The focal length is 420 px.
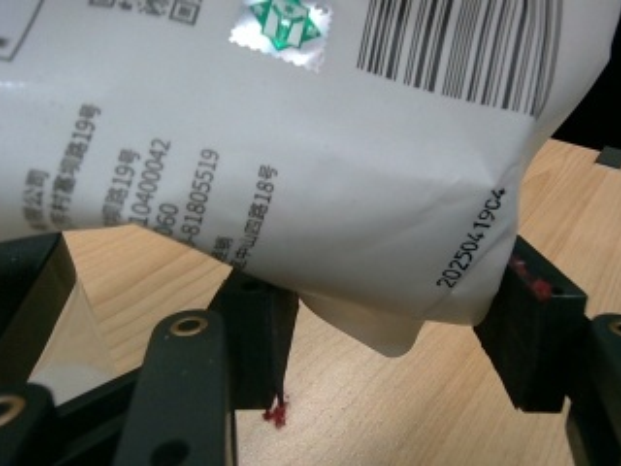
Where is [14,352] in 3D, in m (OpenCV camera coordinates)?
(-0.053, 0.021, 0.079)

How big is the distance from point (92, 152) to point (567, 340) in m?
0.073

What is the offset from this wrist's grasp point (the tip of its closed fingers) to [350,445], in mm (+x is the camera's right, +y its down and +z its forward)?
(-4, 67, 34)

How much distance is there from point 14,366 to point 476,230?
83mm

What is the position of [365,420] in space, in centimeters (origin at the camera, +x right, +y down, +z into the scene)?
(2.1, 6.9, 15.4)

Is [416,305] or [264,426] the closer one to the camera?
[416,305]

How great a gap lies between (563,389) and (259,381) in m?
0.050

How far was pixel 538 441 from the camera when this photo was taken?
14.5cm

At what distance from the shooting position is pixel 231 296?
0.064 metres

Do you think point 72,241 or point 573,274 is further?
point 72,241

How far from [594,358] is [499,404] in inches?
4.57

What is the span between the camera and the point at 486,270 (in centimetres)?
6.6

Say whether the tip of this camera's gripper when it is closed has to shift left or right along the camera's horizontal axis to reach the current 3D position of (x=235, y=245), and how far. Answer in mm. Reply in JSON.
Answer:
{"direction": "left", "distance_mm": 28}

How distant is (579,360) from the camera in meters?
0.063

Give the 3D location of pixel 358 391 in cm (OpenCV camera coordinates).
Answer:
(1.9, 6.2, 16.4)

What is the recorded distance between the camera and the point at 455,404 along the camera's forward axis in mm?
158

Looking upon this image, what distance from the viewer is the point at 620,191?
29.6cm

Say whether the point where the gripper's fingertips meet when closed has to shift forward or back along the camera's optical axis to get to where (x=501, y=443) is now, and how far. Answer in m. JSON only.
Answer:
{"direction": "forward", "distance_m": 0.032}

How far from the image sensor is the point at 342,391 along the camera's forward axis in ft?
0.540

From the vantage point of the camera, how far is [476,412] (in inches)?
6.11

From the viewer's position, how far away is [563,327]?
62 millimetres

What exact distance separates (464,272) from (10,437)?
2.34 inches

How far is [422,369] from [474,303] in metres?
0.113

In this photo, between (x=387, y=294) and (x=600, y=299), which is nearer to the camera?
(x=387, y=294)

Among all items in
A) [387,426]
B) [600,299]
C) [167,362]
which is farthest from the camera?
[600,299]

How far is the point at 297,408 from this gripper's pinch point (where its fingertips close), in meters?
0.078

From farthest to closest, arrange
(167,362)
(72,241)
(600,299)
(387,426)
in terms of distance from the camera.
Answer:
(72,241), (600,299), (387,426), (167,362)
